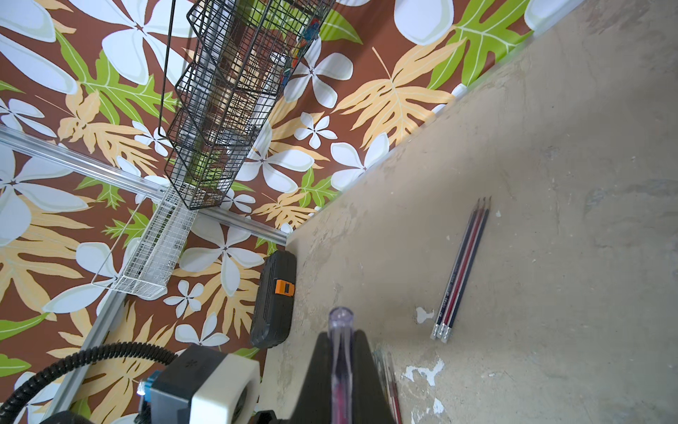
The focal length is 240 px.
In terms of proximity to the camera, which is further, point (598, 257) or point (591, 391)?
point (598, 257)

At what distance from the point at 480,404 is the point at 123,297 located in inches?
30.48

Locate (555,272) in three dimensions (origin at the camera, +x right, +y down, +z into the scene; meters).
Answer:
(0.221, 0.058, 0.241)

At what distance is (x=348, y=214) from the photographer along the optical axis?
605 millimetres

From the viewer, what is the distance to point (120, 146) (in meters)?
0.622

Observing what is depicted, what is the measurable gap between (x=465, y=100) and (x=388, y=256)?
0.290 meters

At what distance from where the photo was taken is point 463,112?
0.410m

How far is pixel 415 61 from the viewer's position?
16.59 inches

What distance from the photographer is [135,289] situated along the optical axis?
56.8cm

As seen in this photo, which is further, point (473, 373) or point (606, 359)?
point (473, 373)

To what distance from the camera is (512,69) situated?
360 mm

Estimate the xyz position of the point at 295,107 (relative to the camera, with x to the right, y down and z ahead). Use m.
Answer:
(-0.089, -0.205, 0.507)

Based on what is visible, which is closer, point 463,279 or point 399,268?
point 463,279

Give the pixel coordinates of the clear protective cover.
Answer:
[341,319]

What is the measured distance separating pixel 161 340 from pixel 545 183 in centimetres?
86.7

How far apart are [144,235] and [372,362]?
2.532 feet

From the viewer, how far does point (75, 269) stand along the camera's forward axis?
1.919ft

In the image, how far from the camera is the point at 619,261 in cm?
20.8
